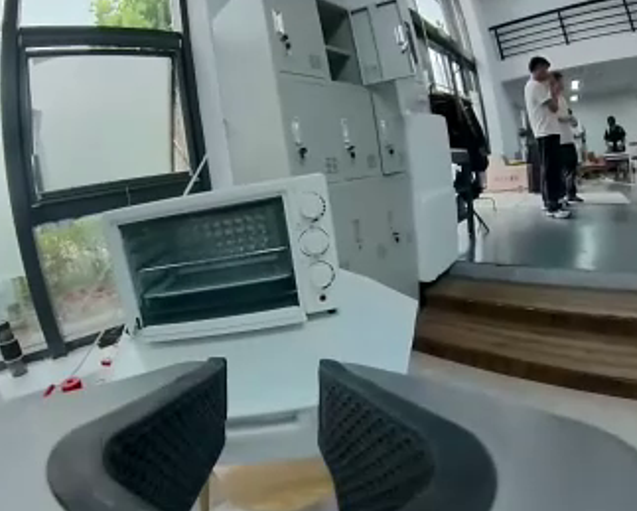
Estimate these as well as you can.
Range to the spot at pixel (186, 486) in inches? Number only. Answer: 3.1
Range to the spot at pixel (320, 52) in inches? Number only. Answer: 43.0
Which one is more in the foreground, the spot at pixel (105, 119) or the spot at pixel (405, 350)? Answer: spot at pixel (405, 350)
